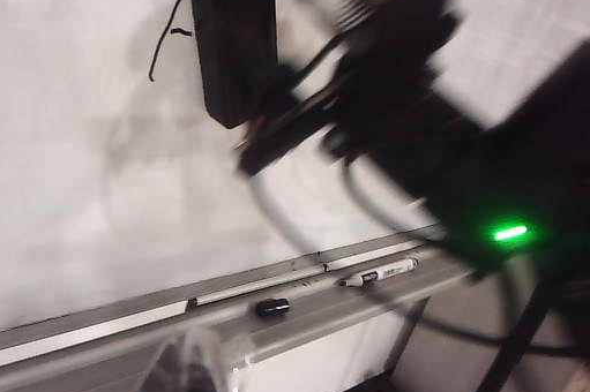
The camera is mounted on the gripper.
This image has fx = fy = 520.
In an unaltered print of this photo, which half, left or right, should you tell a friend to check for the part of the silver-grey tray near (81, 334)?
left

If the robot was trying to centre the silver-grey tray near (81, 334), did its aim overshoot to the left?
no

